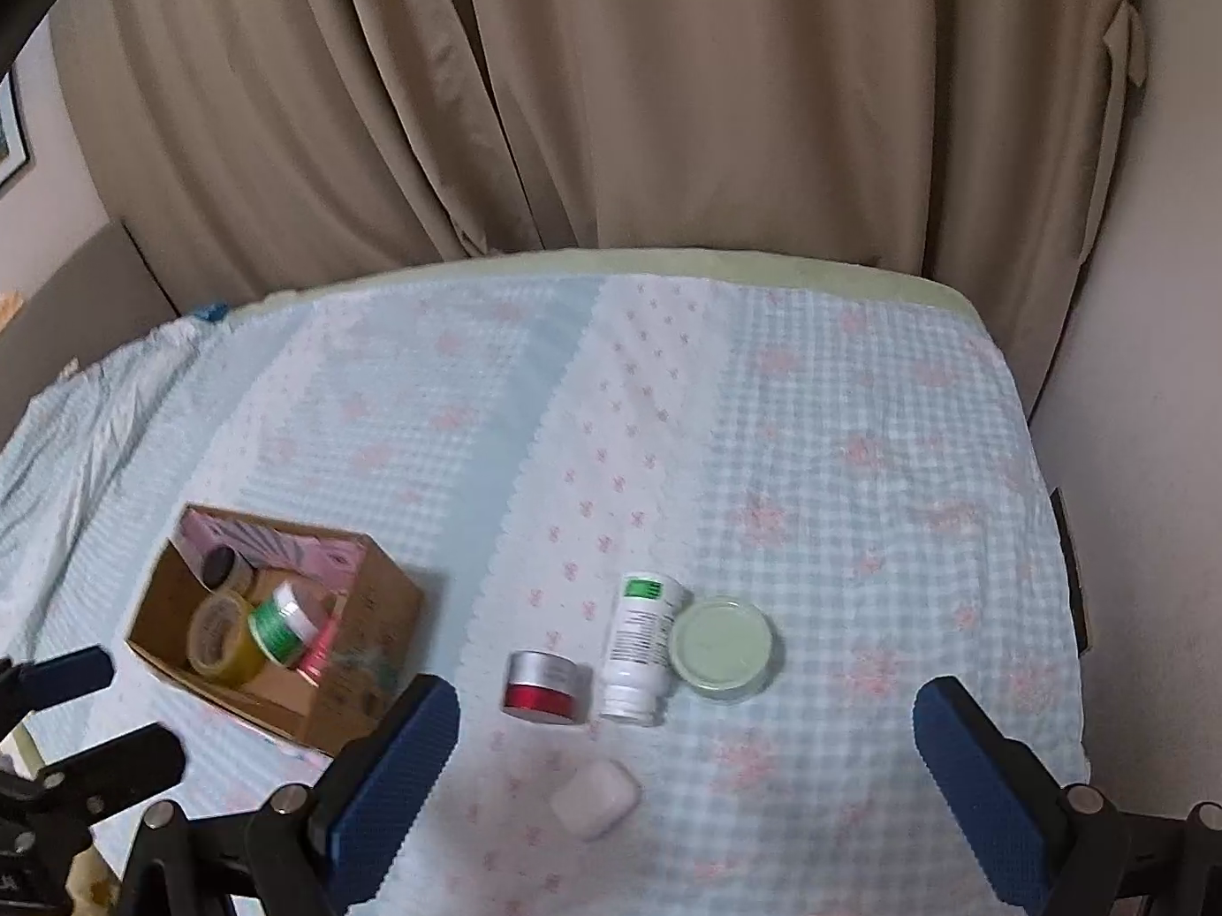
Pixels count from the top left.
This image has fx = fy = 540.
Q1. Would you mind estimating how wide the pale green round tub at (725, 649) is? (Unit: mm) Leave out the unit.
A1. 72

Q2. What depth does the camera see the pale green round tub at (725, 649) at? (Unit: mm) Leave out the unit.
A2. 353

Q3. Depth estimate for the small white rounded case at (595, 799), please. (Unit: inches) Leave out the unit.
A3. 13.0

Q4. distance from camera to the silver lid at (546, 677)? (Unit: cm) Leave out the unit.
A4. 34.8

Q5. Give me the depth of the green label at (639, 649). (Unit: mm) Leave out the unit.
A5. 355

